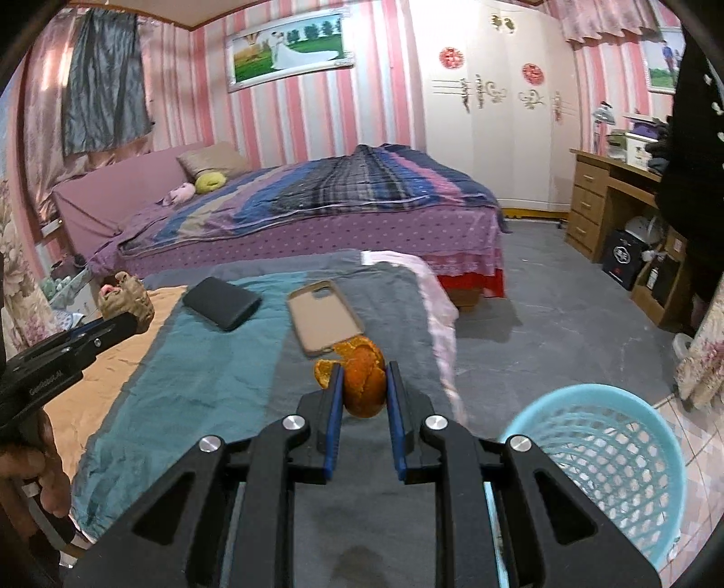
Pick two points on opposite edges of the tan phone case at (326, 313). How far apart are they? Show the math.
Actual size ≈ 7.9 cm
Opposite edges: (294, 330), (346, 304)
Size in pixels = sqrt((346 - 294)^2 + (330 - 304)^2) = 58 px
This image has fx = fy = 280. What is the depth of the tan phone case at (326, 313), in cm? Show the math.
Distance = focal length * actual size / size in pixels = 280 * 7.9 / 58 = 38.1 cm
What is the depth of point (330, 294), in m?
0.410
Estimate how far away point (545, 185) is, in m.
1.958
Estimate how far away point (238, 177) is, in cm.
210.0
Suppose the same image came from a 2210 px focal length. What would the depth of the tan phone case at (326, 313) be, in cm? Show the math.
Distance = focal length * actual size / size in pixels = 2210 * 7.9 / 58 = 301.0 cm
